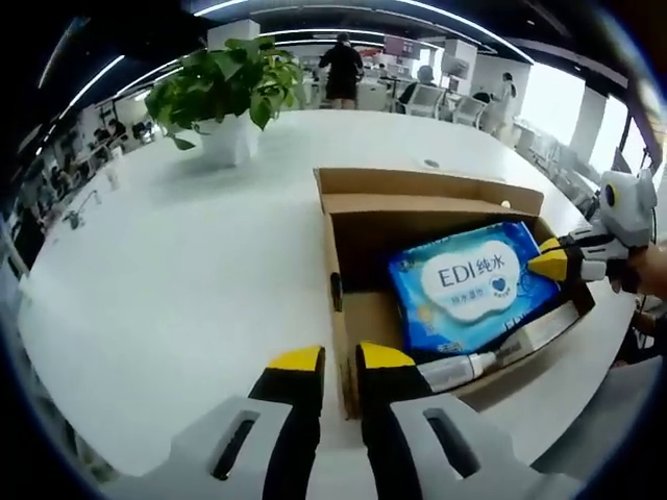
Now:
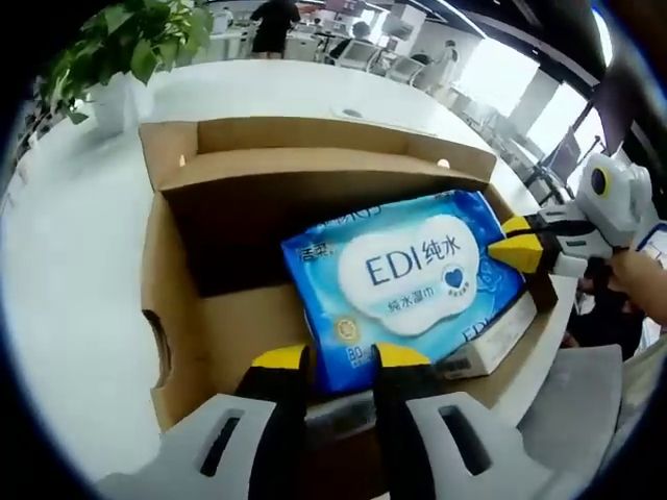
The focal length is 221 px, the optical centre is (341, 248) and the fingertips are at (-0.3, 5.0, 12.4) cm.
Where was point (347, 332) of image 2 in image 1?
[425, 316]
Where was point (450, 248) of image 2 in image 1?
[497, 263]
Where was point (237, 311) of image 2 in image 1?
[355, 304]
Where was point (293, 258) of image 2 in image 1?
[394, 268]
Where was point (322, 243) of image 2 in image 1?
[411, 260]
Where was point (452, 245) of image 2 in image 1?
[499, 261]
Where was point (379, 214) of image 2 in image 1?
[449, 241]
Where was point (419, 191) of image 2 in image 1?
[478, 224]
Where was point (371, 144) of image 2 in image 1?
[450, 190]
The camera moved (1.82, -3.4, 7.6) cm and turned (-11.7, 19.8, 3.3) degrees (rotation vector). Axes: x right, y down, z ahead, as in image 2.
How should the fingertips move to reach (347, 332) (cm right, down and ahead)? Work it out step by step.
Same point in image 1: (425, 316)
Lens distortion: small
With the camera's turn undone = (425, 316) rotated by (11.7, -19.8, -3.3) degrees = (345, 263)
Parallax in y = 263 − 332 = -69 px
Pixels from centre = 263 − 248 = 15 px
Depth = (focal length × move down − pixels from centre × move ahead) ÷ parallax = (221 × (-3.4) − 15 × 7.6) ÷ (-69) = (-751.4 − 114) ÷ (-69) = -865.4 ÷ (-69) = 12.5 cm
Right of the camera ≈ 0.4 cm
Down from the camera ≈ 5.0 cm
Offset = (right, down, depth) − fingertips = (0.4, 5.0, 12.5) − (-0.3, 5.0, 12.4) = (0.7, 0.0, 0.1) cm
Is that point where the fingertips would close? yes
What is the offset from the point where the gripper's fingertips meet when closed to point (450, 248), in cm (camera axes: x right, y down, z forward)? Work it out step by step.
Same point in image 1: (497, 263)
Lens distortion: too large to triangulate
Depth ≈ 14.7 cm
Right of the camera ≈ 8.0 cm
Down from the camera ≈ 0.0 cm
Offset = (right, down, depth) − fingertips = (8.0, 0.0, 14.7) − (-0.3, 5.0, 12.4) = (8.3, -5.0, 2.3) cm
Is that point where the fingertips would close? no
